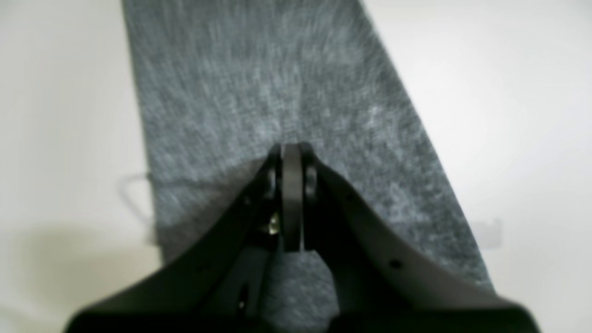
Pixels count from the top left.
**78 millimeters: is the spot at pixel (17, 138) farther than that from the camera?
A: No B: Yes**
B

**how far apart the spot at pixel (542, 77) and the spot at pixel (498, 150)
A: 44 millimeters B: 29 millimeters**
A

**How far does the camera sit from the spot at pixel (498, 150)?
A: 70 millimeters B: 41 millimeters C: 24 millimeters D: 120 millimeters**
D

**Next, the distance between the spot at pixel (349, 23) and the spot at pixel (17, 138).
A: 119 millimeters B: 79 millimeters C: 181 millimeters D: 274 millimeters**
C

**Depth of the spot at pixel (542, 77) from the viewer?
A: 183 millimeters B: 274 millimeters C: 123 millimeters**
C

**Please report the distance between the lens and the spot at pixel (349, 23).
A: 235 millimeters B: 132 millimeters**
B

